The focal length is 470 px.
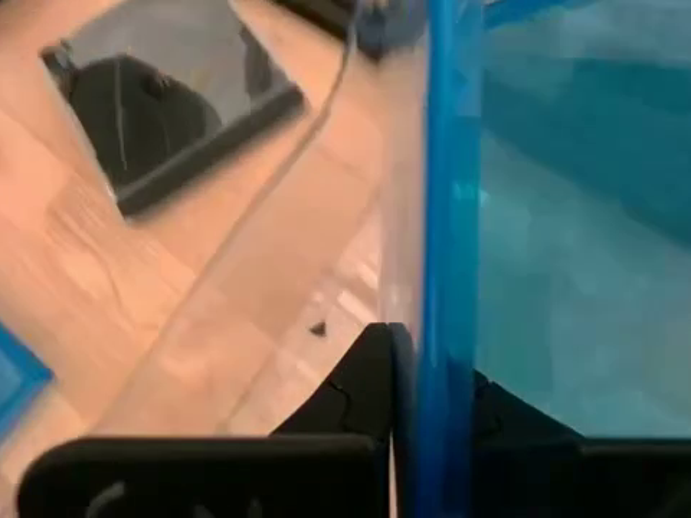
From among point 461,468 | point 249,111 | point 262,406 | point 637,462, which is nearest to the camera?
point 637,462

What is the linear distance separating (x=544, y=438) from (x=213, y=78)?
28.4 cm

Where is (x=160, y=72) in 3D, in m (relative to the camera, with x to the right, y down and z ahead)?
(-0.117, -0.118, 0.295)

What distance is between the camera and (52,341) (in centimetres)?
25.9

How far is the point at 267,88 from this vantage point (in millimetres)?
278

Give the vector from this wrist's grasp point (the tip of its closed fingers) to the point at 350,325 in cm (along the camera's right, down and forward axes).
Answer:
(-0.8, 1.4, 12.6)

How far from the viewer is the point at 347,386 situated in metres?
0.073

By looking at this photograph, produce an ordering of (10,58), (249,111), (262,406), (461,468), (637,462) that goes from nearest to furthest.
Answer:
(637,462), (461,468), (262,406), (249,111), (10,58)

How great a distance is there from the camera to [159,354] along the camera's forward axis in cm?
24.7

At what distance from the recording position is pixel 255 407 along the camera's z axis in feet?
0.755

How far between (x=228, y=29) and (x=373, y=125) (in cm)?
11.8

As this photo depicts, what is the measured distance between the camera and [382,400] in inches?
2.69

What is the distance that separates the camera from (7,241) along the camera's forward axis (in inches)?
11.16

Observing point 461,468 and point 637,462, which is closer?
point 637,462

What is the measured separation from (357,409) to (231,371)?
0.186 meters

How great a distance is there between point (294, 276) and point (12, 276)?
6.83 inches

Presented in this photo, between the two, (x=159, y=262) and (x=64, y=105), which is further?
(x=64, y=105)

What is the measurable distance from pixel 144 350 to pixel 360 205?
0.139m

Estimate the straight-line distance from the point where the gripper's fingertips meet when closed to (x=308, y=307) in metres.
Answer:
0.136

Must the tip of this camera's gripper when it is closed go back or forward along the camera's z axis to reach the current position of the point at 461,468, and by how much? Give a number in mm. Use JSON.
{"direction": "back", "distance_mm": 50}

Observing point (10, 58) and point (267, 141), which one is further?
point (10, 58)

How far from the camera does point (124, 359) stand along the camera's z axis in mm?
249

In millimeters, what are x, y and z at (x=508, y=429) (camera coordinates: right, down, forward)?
(21, 22, 60)

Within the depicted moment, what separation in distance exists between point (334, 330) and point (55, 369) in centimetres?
15.7

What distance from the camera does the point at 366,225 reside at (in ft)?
0.820

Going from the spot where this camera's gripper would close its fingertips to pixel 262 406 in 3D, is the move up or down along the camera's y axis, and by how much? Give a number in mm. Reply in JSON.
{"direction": "down", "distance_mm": 53}

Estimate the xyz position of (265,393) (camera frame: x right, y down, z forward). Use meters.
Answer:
(-0.039, 0.067, 0.231)
